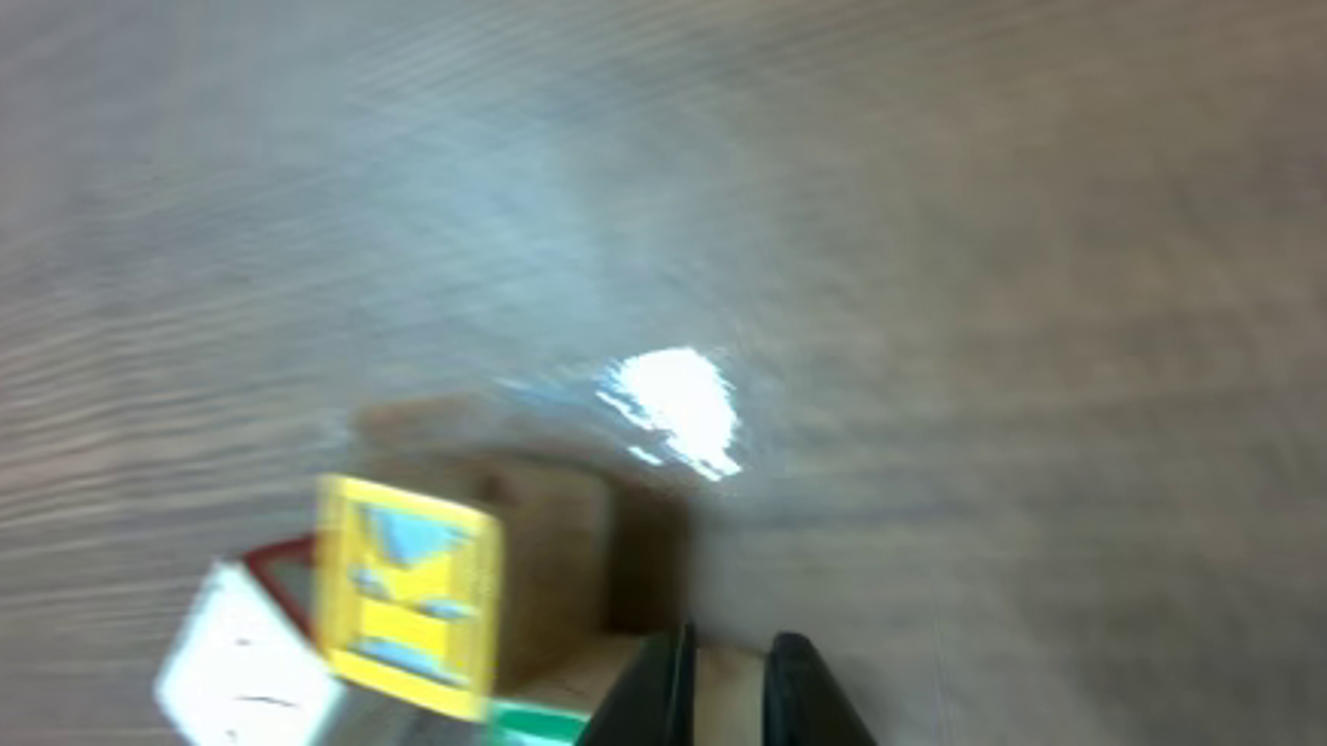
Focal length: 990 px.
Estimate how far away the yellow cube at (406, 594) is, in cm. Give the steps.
True size ≈ 2.8 cm
Edge pixels: (398, 696), (415, 496)
Size in the image = √((415 - 398)² + (696 - 496)²) = 201 px
Depth = focal length · true size / size in the image = 990 · 2.8 / 201 = 13.8 cm
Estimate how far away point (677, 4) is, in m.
0.152
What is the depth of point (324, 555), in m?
0.161
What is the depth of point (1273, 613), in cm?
11.9
